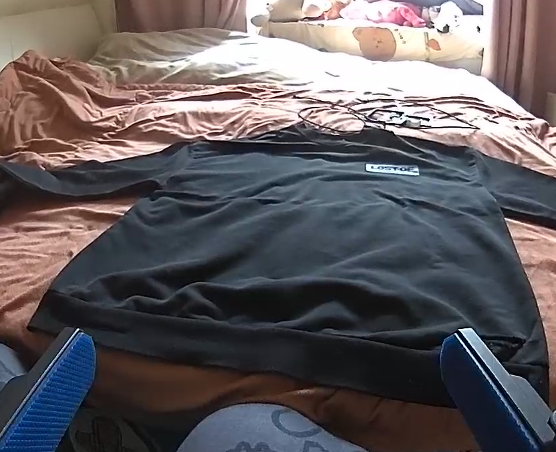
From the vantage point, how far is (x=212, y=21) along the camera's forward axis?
6.104 feet

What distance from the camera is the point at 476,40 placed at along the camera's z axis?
1711mm

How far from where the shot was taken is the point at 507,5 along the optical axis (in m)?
1.497

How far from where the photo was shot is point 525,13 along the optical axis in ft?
4.870

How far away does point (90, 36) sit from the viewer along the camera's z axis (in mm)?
1724

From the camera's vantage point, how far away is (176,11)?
73.12 inches

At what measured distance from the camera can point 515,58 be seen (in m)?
1.598
